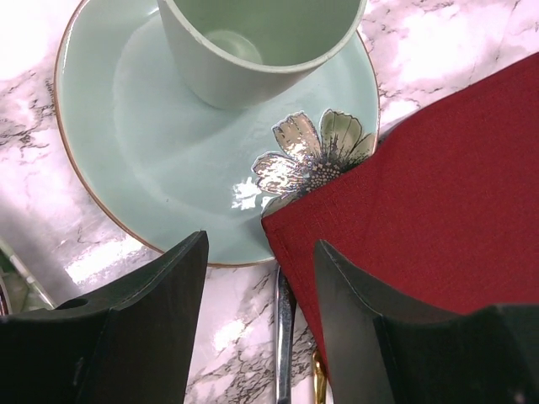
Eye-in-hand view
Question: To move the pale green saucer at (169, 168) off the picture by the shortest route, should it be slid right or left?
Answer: left

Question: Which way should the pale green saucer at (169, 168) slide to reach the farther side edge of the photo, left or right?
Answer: right

